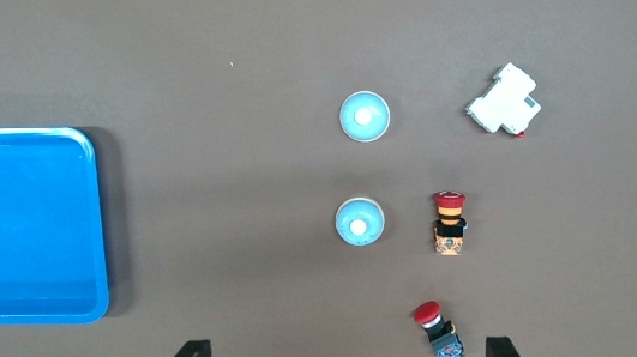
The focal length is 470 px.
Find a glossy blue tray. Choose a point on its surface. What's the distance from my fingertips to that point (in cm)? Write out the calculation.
Where the fingertips would meet: pixel (348, 346), depth ≈ 16.4 cm
Glossy blue tray: pixel (49, 272), depth ≈ 63.9 cm
Forward = object depth - fingertip depth = 63.9 - 16.4 = 47.5 cm
Right of the fingertips ≈ -44.8 cm
Down from the fingertips ≈ 7.2 cm
Distance = sqrt(forward^2 + right^2 + down^2) = sqrt(47.5^2 + (-44.8)^2 + 7.2^2) = 65.7 cm
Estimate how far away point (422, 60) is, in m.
0.585
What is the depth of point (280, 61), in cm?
59.2
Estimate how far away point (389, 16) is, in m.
0.579
